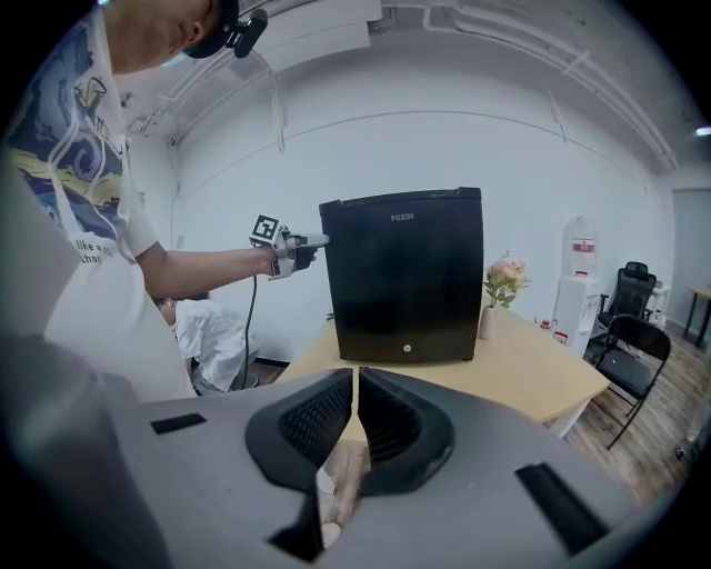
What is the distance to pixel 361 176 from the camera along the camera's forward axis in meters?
1.07

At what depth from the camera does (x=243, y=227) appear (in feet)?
4.32

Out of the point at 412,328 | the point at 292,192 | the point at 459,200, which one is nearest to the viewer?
the point at 459,200

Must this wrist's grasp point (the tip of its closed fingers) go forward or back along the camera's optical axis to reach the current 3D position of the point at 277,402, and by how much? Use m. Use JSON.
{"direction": "back", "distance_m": 0.046}

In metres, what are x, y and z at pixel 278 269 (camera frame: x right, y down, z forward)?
(-0.189, -0.038, 0.386)

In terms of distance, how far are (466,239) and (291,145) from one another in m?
1.51

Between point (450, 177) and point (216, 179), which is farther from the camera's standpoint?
point (216, 179)

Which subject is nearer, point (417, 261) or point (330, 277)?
point (417, 261)

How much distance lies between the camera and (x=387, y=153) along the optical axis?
3.306ft

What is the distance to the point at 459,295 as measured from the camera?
382 mm

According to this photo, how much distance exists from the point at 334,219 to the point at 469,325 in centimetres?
44.8

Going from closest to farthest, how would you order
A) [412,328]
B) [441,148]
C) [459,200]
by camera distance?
[459,200] < [412,328] < [441,148]

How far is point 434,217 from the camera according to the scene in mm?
355

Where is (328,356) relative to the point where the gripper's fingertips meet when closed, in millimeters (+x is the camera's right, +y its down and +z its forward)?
(-89, 194, 445)

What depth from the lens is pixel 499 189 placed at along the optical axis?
893mm

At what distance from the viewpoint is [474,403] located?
56mm

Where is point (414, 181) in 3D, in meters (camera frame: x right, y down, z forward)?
(0.407, -0.714, 1.018)

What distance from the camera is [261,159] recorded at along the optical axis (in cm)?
116.2

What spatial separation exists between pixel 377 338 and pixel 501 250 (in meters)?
1.19

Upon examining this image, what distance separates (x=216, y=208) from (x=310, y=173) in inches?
43.24

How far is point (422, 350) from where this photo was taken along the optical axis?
1.422 feet

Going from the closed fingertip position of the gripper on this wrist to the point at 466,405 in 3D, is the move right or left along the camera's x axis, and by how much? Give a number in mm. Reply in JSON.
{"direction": "right", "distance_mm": 56}

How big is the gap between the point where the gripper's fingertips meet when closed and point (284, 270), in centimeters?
33.6

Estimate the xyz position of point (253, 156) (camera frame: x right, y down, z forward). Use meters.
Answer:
(-0.931, -1.175, 1.165)

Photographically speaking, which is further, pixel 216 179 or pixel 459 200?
pixel 216 179

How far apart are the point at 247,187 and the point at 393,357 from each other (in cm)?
173.0

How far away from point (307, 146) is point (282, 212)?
1.907 feet
